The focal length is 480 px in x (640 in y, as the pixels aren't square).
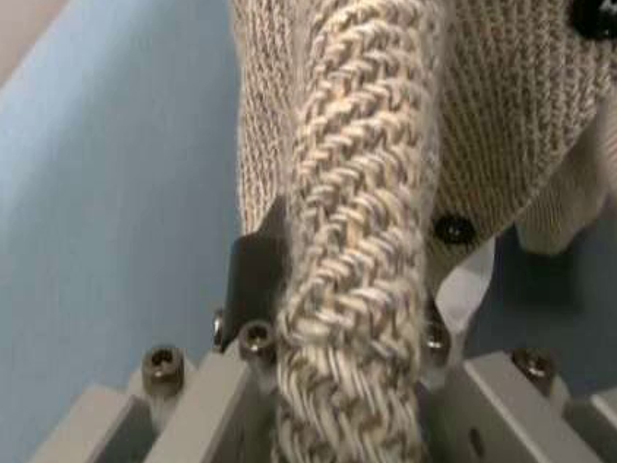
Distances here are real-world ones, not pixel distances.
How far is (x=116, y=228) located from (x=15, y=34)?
0.217 meters

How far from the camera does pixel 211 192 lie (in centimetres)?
60.1

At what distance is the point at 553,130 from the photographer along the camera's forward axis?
16.2cm

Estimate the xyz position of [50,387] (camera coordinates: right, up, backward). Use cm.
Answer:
(-24.2, -11.0, -41.9)

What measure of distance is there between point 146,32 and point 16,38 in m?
0.156

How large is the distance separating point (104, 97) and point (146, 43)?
7.3cm

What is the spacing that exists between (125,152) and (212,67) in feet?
0.521

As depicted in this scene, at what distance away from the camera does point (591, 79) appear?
153 mm

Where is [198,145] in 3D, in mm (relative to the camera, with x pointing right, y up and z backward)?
(-138, 80, -575)

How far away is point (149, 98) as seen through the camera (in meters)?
0.507

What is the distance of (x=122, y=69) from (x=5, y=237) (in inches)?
6.98

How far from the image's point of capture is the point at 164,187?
53.1 centimetres

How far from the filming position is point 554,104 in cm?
15.9

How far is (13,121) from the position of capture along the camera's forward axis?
0.408 meters

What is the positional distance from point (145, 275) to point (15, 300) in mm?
145

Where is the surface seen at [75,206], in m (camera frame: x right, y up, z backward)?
(-0.225, 0.018, -0.434)

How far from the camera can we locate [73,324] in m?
0.438

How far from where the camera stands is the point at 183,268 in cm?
56.7
